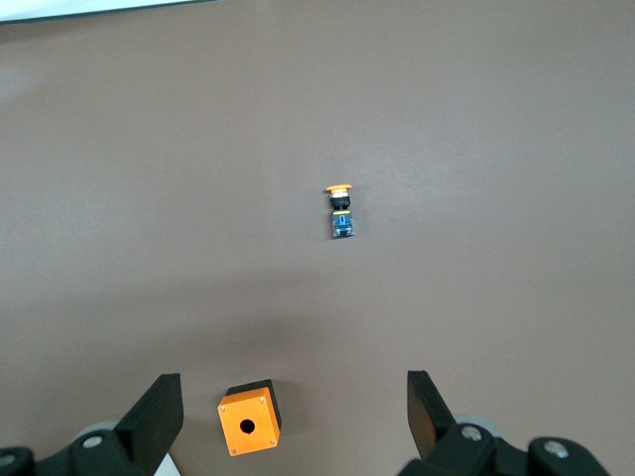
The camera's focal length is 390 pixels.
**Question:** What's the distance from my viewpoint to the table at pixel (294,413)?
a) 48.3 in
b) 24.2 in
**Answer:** b)

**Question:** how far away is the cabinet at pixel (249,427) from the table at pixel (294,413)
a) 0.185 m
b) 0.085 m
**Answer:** b)

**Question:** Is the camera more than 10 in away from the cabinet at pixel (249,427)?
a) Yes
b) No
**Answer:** a)

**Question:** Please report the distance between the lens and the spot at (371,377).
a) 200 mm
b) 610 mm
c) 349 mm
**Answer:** b)

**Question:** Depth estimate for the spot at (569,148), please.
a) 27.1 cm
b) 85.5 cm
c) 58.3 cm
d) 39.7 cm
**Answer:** c)

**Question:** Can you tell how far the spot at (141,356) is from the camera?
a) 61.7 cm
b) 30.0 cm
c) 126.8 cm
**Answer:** a)

